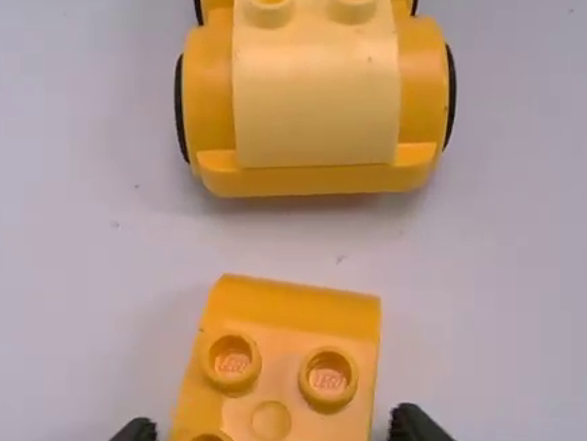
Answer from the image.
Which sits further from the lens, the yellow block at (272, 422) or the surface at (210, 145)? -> The surface at (210, 145), it's more distant.
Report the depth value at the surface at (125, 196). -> 132 millimetres.
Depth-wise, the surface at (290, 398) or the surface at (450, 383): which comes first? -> That's the surface at (290, 398).
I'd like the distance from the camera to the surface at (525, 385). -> Looks like 105 millimetres.
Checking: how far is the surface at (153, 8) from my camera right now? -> About 172 millimetres.
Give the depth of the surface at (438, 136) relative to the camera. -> The depth is 113 millimetres.
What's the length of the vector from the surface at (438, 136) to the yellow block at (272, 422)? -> Approximately 67 millimetres.
